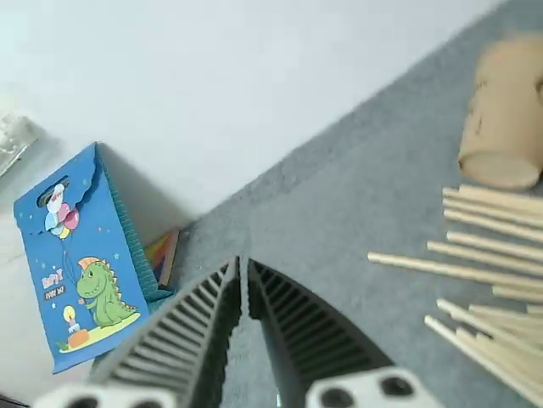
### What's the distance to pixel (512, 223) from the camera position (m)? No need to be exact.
Maybe 0.28 metres.

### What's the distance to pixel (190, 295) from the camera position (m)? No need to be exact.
Maybe 0.11 metres.

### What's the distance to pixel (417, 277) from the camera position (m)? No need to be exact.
Maybe 0.30 metres.

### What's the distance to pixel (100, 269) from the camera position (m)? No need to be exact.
Maybe 0.49 metres.

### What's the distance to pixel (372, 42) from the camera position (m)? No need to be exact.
Maybe 0.46 metres.

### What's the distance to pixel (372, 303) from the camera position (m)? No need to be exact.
Maybe 0.31 metres.

